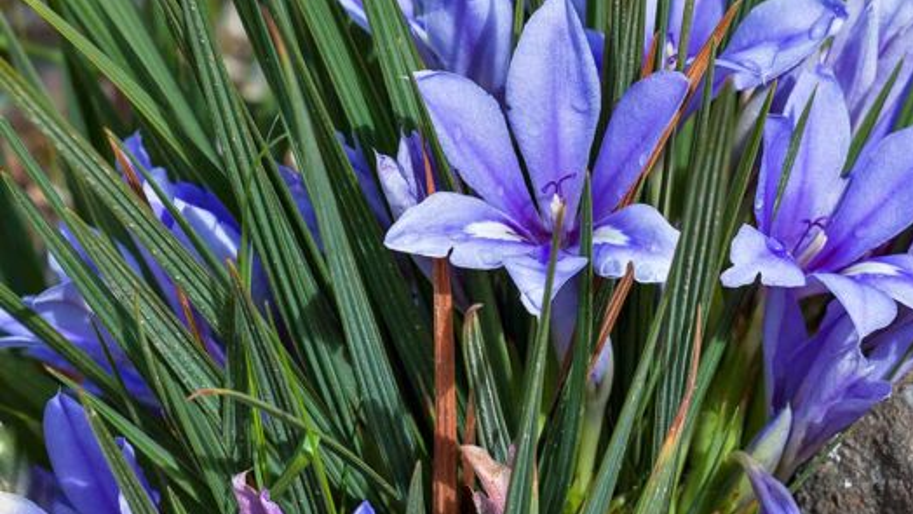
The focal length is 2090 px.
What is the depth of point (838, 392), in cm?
37.0
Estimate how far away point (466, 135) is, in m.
0.345
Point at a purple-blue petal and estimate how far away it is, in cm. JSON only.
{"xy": [554, 103], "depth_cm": 34.9}
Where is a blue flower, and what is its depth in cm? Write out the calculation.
Pixel: (547, 161)
Opposite edges: (478, 265), (596, 70)
Apparent size = √((596 - 478)² + (265 - 70)²) = 228 px
Actual size ≈ 3.8 cm
Distance = focal length × actual size / apparent size = 2090 × 3.8 / 228 = 34.8 cm
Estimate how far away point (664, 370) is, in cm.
36.2
